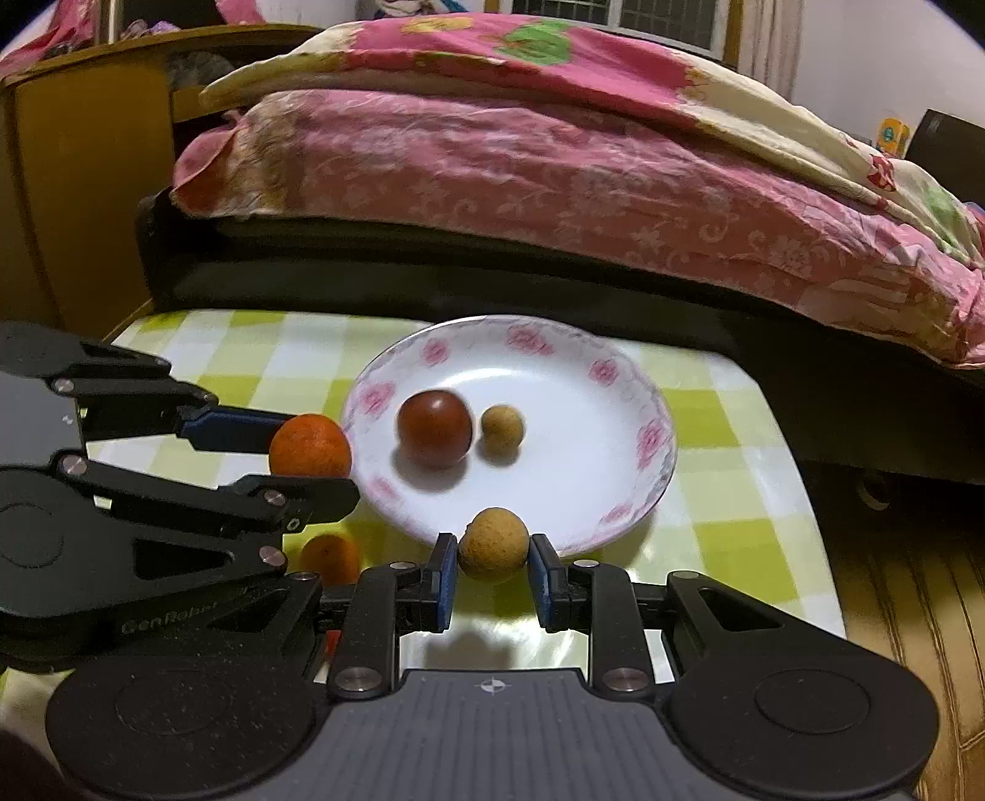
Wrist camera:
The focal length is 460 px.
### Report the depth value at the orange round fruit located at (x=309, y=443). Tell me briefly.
Maybe 15.9cm.

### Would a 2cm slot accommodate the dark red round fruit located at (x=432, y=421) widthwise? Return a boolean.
False

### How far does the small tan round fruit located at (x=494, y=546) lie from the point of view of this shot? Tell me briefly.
Approximately 13.9cm.

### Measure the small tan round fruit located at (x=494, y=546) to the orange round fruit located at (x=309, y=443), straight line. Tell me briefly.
Approximately 7.8cm.

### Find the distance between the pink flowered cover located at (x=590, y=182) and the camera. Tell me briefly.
27.9cm.

